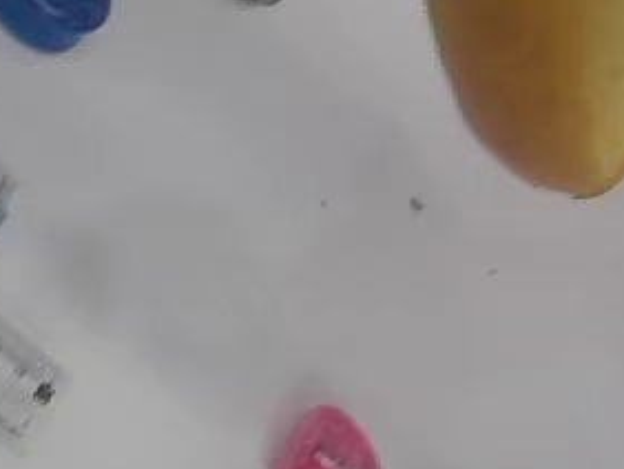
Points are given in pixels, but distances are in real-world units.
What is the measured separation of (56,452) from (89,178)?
3.60 inches

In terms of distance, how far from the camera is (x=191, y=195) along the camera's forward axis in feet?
1.27

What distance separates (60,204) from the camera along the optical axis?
0.35 meters

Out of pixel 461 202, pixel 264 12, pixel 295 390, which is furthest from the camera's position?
pixel 461 202

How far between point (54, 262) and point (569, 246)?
12.19 inches

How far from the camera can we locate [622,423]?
557 mm

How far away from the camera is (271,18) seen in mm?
445

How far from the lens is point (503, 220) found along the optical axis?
527mm

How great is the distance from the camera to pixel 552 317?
1.756 feet

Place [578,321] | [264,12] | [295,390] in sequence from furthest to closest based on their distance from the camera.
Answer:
1. [578,321]
2. [264,12]
3. [295,390]

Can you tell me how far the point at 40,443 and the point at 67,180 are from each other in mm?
86

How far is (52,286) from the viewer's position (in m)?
0.34

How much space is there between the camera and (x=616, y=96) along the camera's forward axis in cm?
19.4

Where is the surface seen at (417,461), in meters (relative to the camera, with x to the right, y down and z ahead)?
(0.043, 0.092, 0.436)

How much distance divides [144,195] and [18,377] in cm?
8.4

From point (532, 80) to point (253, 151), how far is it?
230 millimetres

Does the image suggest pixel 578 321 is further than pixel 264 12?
Yes

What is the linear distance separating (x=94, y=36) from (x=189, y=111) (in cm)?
4.4

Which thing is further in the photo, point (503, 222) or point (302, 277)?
point (503, 222)

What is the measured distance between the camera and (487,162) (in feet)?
1.74

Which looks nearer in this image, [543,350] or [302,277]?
[302,277]

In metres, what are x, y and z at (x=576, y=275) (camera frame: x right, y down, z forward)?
(0.135, 0.021, 0.562)

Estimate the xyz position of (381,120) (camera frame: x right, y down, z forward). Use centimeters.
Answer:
(3.0, -4.9, 47.9)
